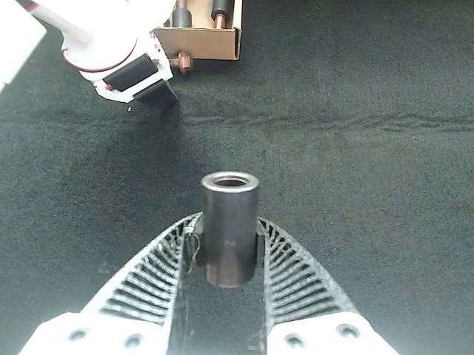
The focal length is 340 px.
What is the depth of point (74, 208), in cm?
27.4
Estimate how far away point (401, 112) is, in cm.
30.0
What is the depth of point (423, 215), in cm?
26.7
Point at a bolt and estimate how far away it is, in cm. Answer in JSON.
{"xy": [183, 64], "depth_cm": 29.6}
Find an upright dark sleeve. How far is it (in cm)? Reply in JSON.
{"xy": [230, 225], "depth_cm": 11.3}
